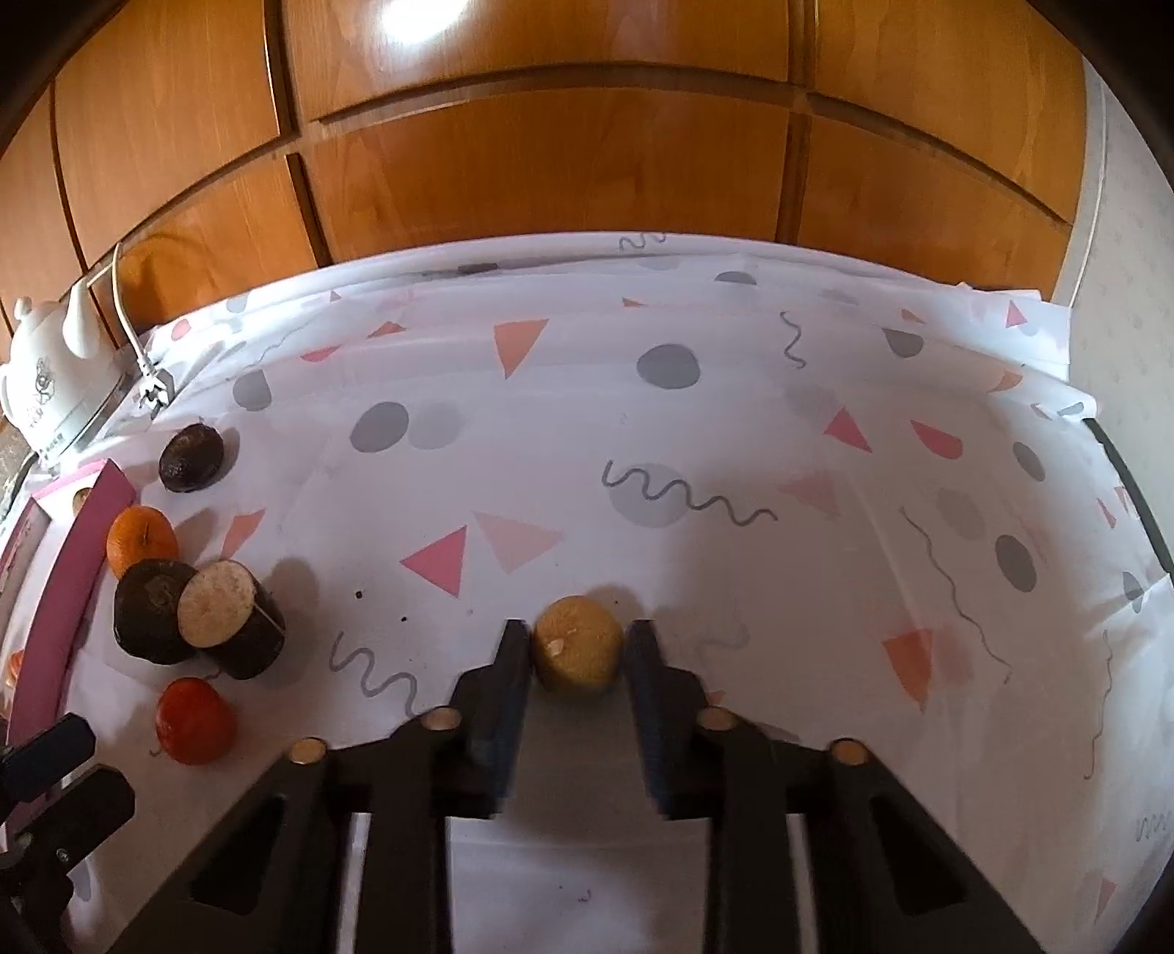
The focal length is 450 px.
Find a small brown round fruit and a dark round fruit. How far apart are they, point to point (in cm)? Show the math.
Small brown round fruit: pixel (577, 634), depth ≈ 11.2 cm
Dark round fruit: pixel (193, 455), depth ≈ 17.1 cm
Difference across the image ≈ 21.0 cm
Depth difference = 17.1 - 11.2 = 5.9 cm
Distance = √(difference across the image² + depth difference²) = √(21.0² + 5.9²) = 21.8 cm
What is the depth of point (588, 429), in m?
0.190
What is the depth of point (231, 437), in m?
0.202
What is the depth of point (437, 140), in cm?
23.6
